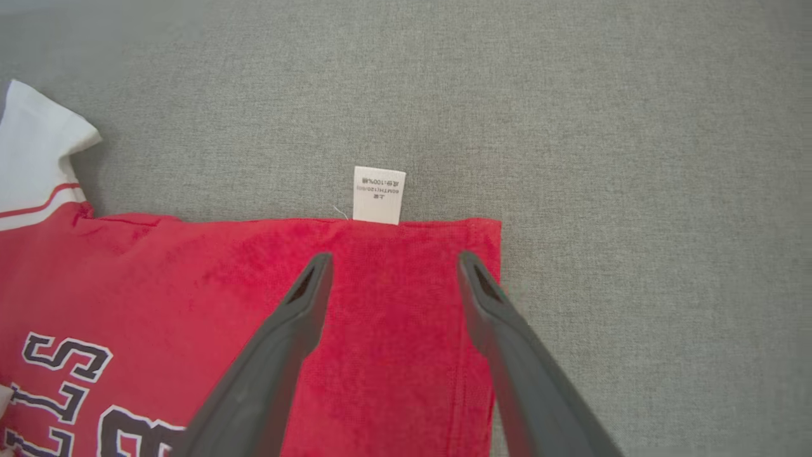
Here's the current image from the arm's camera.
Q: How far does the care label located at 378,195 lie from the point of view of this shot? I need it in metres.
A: 0.160 m.
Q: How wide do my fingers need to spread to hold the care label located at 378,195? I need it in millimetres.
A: 25 mm.
